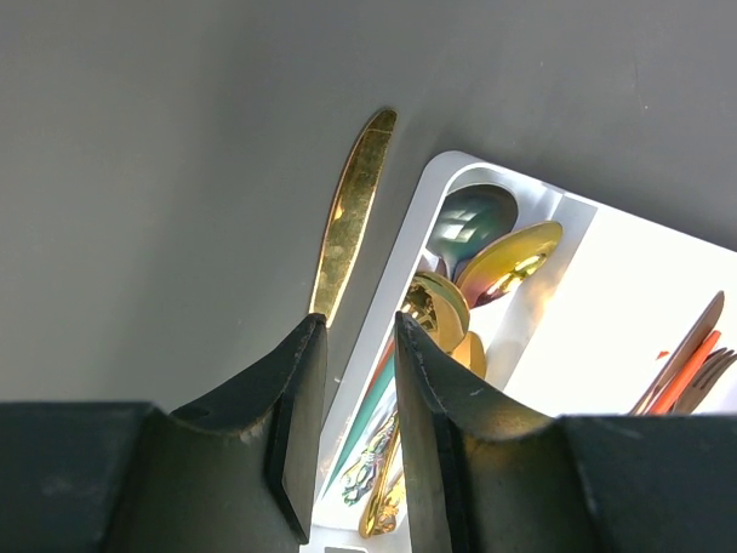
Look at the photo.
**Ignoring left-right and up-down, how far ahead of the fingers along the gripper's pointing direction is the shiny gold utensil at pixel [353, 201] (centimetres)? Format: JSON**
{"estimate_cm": 9.8}

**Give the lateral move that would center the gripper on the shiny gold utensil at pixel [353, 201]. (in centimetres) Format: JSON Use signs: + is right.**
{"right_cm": -0.3}

